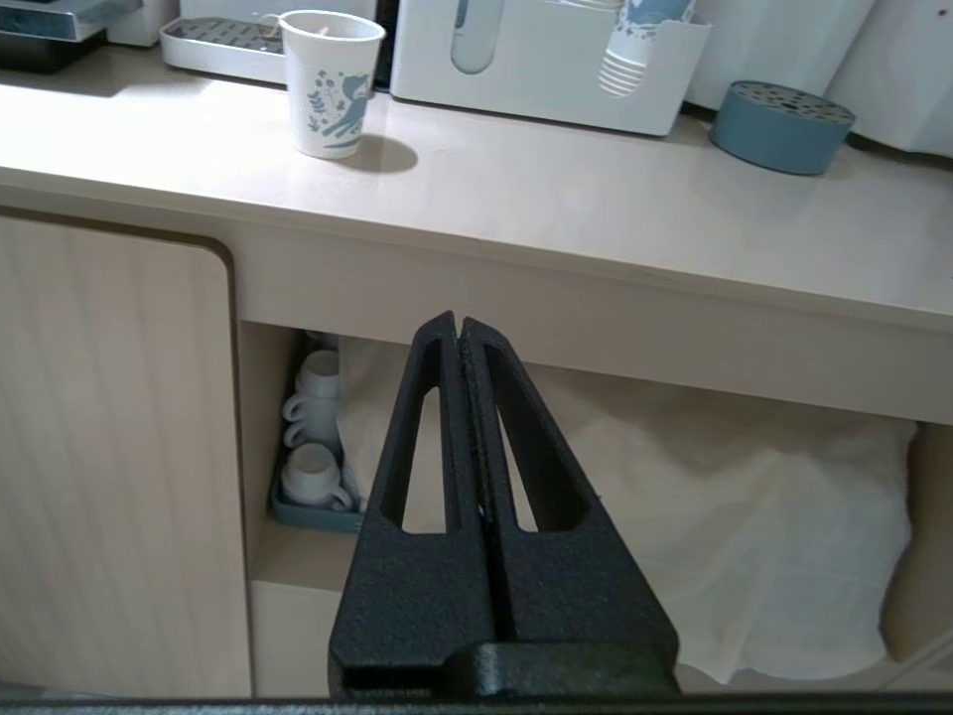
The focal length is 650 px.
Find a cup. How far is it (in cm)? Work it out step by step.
Position in the image: (311, 473)
Edges: (314, 505), (325, 447)
Size in pixels = √((325 - 314)² + (505 - 447)²) = 59 px
Physical size ≈ 7.3 cm
Depth = focal length × physical size / size in pixels = 650 × 7.3 / 59 = 80.4 cm
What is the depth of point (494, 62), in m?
0.592
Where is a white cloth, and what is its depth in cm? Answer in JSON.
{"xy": [748, 485], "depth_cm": 73.1}
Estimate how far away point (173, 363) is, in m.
0.519
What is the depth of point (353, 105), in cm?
47.5
